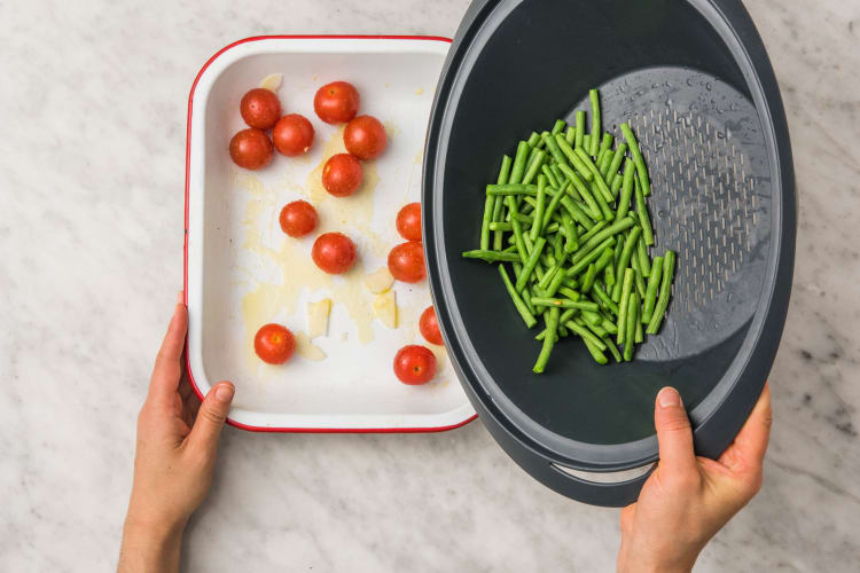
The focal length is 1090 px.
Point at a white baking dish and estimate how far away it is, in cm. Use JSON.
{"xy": [274, 260], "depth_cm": 86.4}
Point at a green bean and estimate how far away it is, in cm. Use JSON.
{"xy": [499, 198], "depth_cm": 78.0}
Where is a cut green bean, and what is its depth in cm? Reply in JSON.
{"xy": [663, 293], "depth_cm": 75.6}
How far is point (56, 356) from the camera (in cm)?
89.2
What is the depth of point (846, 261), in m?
0.865
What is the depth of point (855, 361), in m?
0.861
